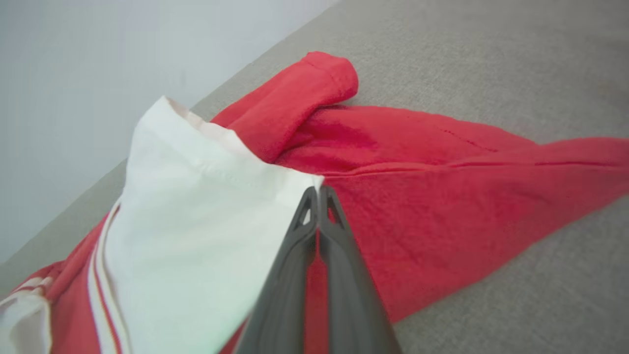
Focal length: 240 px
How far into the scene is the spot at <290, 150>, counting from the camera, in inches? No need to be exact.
7
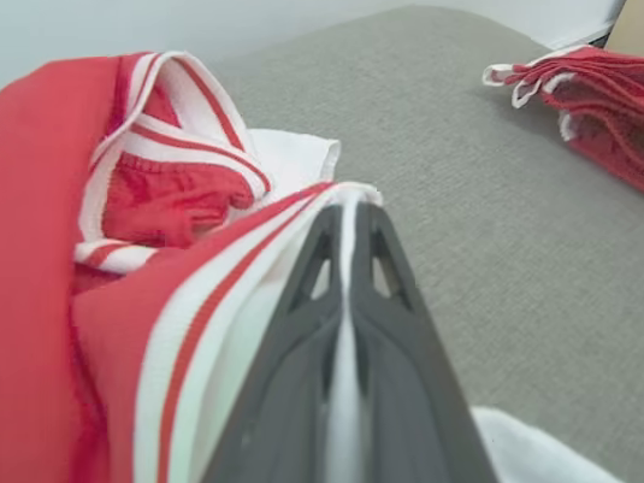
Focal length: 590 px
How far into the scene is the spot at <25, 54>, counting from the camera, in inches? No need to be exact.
17
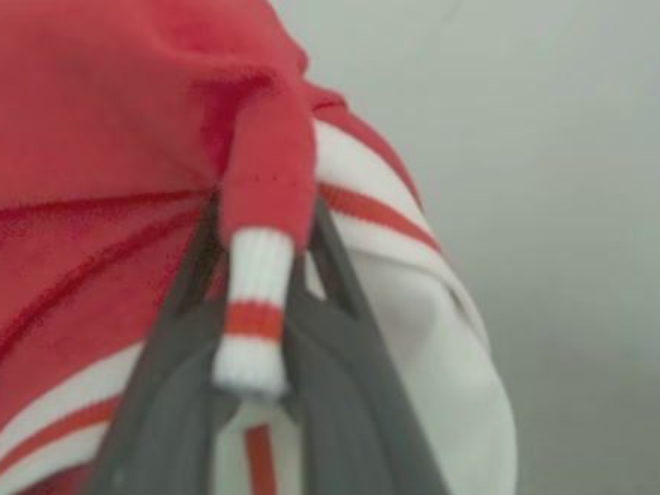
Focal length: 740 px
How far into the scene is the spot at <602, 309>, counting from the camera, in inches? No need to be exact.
23
